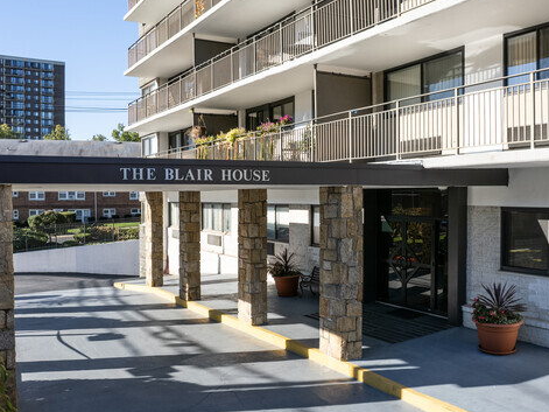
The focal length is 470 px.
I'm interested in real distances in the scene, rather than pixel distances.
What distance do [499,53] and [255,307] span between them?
26.4 ft

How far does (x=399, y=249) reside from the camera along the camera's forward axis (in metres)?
13.2

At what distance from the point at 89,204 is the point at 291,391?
170ft

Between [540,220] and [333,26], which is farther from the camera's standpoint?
[333,26]

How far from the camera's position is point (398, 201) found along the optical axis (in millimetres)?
13206

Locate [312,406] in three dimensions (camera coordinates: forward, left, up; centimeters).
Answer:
(742, -59, -311)

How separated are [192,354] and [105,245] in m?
22.6

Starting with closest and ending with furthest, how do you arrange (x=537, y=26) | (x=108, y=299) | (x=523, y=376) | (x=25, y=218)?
(x=523, y=376) < (x=537, y=26) < (x=108, y=299) < (x=25, y=218)

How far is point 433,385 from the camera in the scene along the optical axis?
778 centimetres

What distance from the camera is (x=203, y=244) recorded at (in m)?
22.5

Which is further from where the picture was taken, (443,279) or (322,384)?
(443,279)

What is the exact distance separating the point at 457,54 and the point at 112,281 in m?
19.0

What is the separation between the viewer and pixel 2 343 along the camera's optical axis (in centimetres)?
625

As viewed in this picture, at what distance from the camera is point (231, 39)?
62.5 feet

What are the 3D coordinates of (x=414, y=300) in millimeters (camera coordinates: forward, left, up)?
(12810, -3724, -2518)

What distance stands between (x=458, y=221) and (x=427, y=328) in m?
2.58

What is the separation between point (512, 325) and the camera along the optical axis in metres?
9.17

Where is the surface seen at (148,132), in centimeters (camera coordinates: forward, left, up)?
(2715, 730, 425)

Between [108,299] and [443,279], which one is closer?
[443,279]

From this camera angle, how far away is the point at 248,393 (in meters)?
7.95

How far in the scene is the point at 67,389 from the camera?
814cm

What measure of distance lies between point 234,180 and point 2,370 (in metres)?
4.58

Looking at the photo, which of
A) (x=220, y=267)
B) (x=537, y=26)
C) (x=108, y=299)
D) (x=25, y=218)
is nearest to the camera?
(x=537, y=26)
